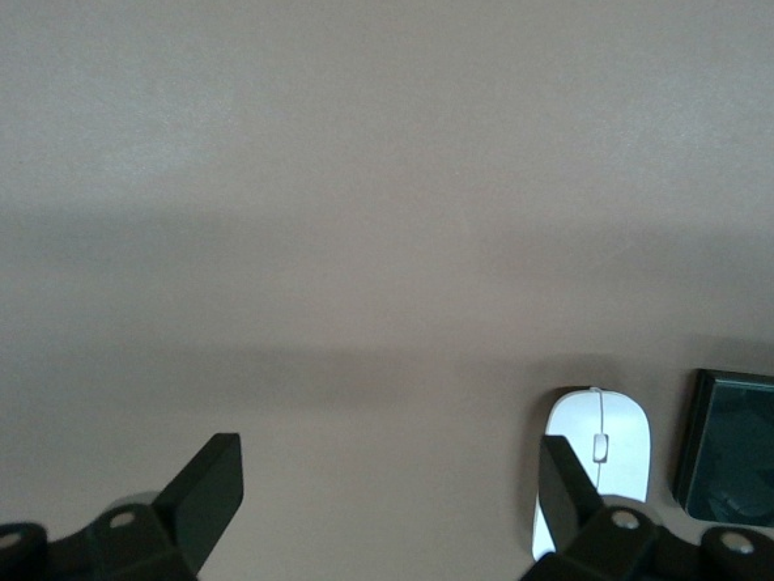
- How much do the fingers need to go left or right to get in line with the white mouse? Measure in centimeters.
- 10.6 centimetres to the right
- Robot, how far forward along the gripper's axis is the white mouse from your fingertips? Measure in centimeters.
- roughly 9.6 centimetres
